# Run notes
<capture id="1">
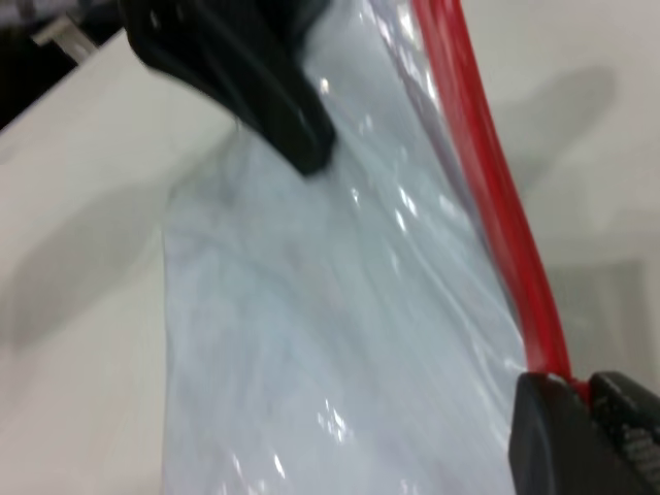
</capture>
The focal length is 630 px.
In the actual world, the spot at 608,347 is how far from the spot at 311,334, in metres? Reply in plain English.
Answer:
The spot at 608,347 and the spot at 311,334 sit about 0.123m from each other.
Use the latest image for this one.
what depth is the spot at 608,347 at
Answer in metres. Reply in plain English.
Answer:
The distance between the lens and the spot at 608,347 is 0.214m.
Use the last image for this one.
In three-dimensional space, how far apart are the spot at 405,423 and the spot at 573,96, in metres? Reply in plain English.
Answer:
From the spot at 405,423 to the spot at 573,96 it is 0.159m.
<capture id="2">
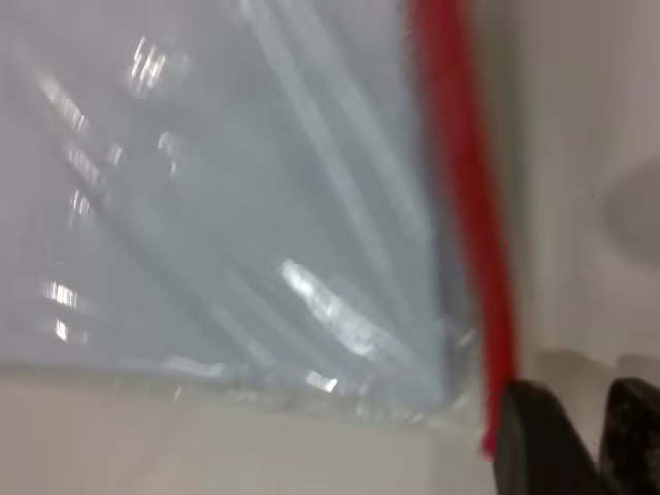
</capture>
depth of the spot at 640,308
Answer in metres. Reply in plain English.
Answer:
Looking through the camera, the spot at 640,308 is about 0.136m away.
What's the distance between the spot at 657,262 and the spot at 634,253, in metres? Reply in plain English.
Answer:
The real-world distance between the spot at 657,262 and the spot at 634,253 is approximately 0.005m.
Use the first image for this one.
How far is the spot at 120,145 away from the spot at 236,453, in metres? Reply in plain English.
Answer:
The distance from the spot at 120,145 to the spot at 236,453 is 0.290m.
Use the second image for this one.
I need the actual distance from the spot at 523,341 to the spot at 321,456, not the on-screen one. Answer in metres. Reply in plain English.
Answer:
The real-world distance between the spot at 523,341 and the spot at 321,456 is approximately 0.063m.
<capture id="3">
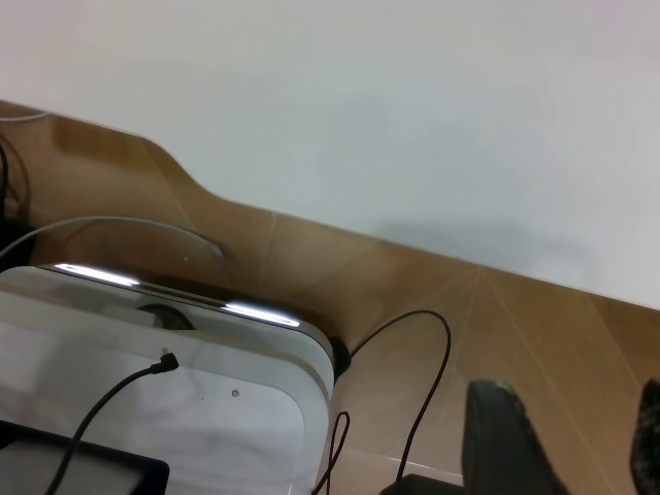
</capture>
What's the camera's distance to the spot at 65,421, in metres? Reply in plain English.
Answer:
In camera coordinates, the spot at 65,421 has a depth of 0.813m.
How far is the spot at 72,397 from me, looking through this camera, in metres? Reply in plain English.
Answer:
Relative to the camera, the spot at 72,397 sits at a depth of 0.810m.
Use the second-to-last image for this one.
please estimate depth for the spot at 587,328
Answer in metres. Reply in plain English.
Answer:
In camera coordinates, the spot at 587,328 has a depth of 0.141m.
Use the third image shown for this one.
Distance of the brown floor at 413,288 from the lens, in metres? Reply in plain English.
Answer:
The brown floor at 413,288 has a depth from the camera of 1.205m.
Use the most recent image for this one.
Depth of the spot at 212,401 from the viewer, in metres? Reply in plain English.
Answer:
The scene depth at the spot at 212,401 is 0.824m.
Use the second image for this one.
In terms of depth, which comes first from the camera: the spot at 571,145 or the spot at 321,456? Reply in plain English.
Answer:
In the depth comparison of the spot at 571,145 and the spot at 321,456, the closer one is the spot at 571,145.
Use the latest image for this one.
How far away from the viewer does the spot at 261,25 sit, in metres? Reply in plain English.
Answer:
The distance between the camera and the spot at 261,25 comes out to 0.388m.
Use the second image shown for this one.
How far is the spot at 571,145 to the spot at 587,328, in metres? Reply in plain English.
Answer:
Measured in 3D, the distance from the spot at 571,145 to the spot at 587,328 is 0.041m.
